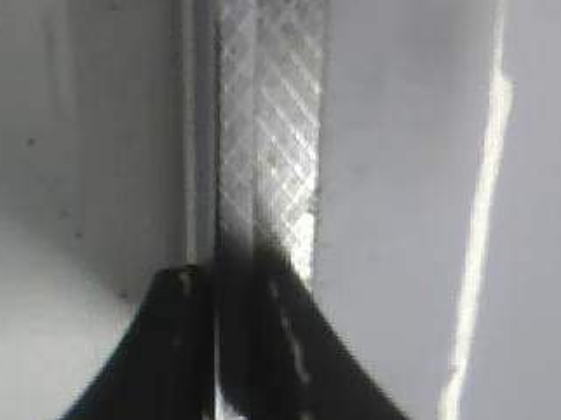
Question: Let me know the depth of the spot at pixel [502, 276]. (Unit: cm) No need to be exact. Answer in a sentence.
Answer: The camera sees the spot at pixel [502, 276] at a depth of 15 cm.

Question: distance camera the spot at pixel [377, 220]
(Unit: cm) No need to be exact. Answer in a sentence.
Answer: The spot at pixel [377, 220] has a depth from the camera of 13 cm.

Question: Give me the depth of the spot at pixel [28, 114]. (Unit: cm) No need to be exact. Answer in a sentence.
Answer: The estimated depth of the spot at pixel [28, 114] from the camera is 12 cm.

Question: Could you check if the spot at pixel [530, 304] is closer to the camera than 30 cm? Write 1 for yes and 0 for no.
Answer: 1

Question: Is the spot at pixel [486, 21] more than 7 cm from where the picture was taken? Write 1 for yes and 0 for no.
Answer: 1

